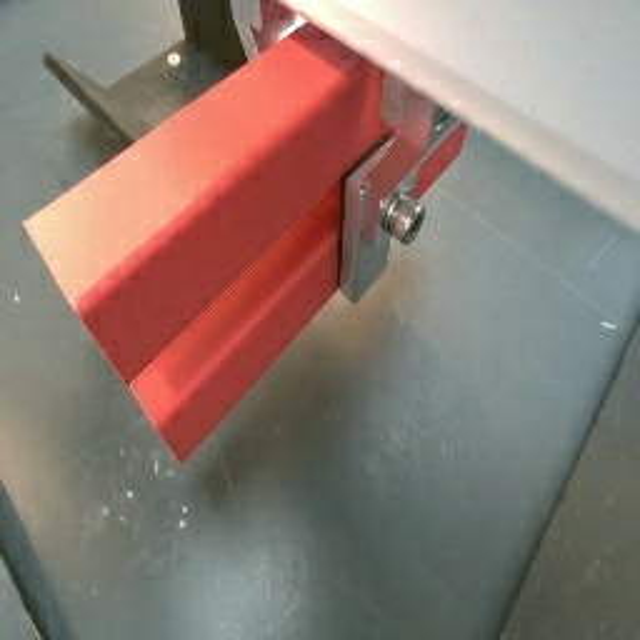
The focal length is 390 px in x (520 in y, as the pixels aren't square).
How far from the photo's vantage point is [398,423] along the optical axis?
0.18 metres

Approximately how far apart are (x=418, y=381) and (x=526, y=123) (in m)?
0.13

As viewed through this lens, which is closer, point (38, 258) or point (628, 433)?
point (628, 433)

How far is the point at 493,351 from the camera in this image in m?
0.19

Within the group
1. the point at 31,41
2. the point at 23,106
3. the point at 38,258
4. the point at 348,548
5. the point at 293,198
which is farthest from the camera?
the point at 31,41

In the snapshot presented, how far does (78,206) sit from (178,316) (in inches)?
1.11

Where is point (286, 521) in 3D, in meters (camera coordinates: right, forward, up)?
(-0.011, 0.159, -0.062)

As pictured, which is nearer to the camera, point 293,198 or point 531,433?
point 293,198

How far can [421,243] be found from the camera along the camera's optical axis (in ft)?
0.73

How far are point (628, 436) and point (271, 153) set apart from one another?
0.536 ft

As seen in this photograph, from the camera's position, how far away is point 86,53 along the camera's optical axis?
0.30 metres

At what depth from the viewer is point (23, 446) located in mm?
172

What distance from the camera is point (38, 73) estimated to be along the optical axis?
0.29m

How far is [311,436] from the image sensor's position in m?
0.17

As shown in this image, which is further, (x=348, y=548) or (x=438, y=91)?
(x=348, y=548)

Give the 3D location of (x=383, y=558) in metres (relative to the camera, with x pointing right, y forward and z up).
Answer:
(0.028, 0.153, -0.071)

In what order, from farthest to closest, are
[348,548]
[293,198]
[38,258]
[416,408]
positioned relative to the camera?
[38,258] → [416,408] → [348,548] → [293,198]

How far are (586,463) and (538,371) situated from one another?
0.04 m

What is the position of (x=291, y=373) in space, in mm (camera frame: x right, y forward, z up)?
(-10, 187, -19)

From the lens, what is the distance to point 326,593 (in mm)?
148

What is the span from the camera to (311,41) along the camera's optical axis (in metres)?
0.11

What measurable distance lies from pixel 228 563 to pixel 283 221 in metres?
0.10

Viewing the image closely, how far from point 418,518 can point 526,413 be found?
0.07 metres
